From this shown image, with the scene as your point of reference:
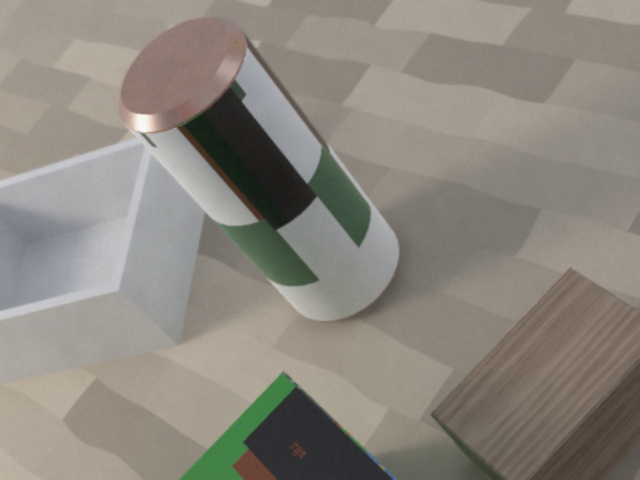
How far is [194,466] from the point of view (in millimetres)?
375

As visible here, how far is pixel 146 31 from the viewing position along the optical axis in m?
0.68

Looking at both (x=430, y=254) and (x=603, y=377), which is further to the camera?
(x=430, y=254)

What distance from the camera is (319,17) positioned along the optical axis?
606 millimetres

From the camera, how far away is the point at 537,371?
0.37 metres

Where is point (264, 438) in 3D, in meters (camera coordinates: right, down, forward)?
(-0.018, 0.064, 0.367)

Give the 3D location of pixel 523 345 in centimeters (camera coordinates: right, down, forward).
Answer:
(6.8, 3.5, 38.0)

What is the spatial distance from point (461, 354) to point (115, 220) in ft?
0.74

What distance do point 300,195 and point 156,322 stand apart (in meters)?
0.12

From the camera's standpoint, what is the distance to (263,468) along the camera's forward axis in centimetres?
36.1

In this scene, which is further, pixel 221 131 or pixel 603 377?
pixel 221 131

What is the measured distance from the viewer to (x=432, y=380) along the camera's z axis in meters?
0.43

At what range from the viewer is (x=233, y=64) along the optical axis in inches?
15.08

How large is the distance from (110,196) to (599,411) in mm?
298

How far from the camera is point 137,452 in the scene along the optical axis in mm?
485

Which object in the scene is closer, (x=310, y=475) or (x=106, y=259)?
(x=310, y=475)

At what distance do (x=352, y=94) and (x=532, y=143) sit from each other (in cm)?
11.1
